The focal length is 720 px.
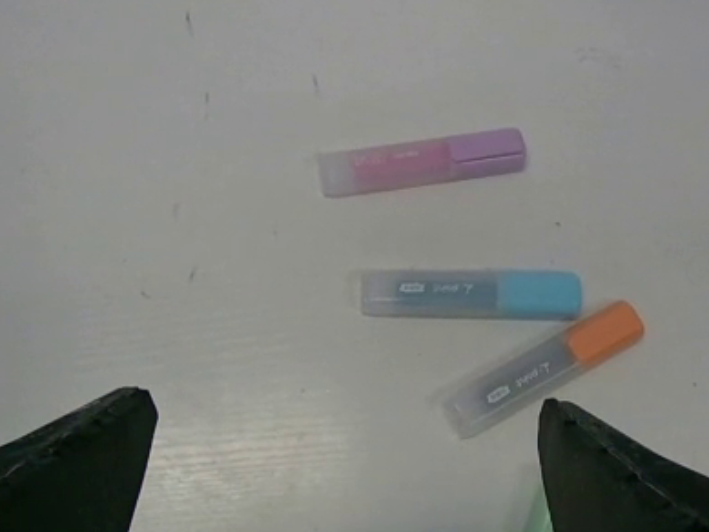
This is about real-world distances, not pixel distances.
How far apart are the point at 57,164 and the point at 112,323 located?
0.324ft

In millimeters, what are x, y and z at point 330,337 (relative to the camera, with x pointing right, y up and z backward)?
(-12, -39, -380)

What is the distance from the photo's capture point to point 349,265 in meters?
0.394

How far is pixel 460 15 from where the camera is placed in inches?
17.71

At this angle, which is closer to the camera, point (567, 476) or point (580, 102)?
point (567, 476)

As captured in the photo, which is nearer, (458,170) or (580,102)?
(458,170)

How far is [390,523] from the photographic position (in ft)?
1.148

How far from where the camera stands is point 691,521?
7.8 cm

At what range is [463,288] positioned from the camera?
0.381m

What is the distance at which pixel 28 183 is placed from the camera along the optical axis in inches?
15.90

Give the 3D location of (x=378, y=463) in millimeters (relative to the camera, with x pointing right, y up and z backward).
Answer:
(12, -101, -359)

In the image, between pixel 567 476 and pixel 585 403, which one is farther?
pixel 585 403

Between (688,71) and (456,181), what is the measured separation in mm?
165

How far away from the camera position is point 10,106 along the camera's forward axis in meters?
0.419

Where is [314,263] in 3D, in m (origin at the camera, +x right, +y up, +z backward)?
(-0.022, 0.001, -0.394)

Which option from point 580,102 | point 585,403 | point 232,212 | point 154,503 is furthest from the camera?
point 580,102

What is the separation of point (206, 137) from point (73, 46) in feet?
0.326

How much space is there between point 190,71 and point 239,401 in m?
0.197

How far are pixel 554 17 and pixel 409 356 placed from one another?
234 millimetres

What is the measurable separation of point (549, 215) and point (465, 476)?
154mm

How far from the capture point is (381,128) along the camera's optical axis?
42.3 cm

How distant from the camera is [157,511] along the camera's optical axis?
0.348m

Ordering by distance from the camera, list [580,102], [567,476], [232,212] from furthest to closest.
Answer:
[580,102], [232,212], [567,476]
